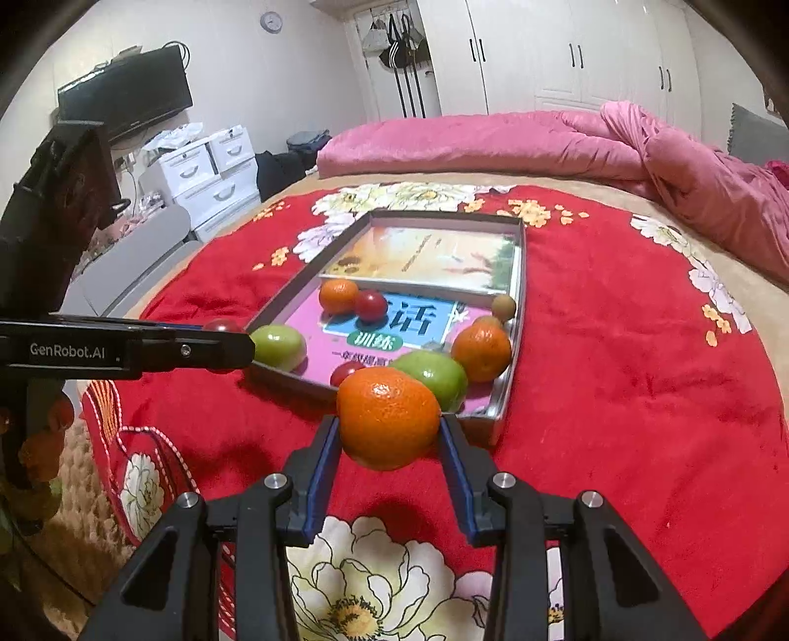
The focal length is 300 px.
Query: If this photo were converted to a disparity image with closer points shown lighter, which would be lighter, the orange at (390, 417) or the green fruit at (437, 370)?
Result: The orange
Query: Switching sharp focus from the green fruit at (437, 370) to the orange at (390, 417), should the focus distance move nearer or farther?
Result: Nearer
